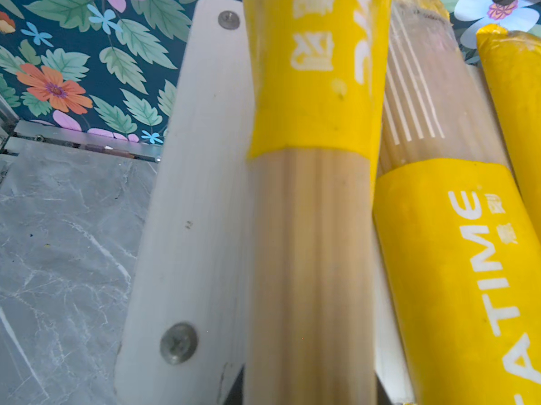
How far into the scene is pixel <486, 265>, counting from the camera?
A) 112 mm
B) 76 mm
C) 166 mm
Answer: A)
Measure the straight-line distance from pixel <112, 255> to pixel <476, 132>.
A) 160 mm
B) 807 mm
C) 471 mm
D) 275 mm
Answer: C)
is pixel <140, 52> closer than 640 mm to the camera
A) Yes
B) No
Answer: A)
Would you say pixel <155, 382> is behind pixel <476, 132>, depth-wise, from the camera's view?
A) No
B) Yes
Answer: A)
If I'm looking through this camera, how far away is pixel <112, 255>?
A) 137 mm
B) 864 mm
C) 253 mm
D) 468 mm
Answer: D)
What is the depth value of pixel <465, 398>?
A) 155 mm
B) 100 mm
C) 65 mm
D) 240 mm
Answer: B)
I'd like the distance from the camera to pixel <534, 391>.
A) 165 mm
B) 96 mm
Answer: B)
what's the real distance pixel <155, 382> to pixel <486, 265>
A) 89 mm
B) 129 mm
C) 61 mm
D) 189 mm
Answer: B)
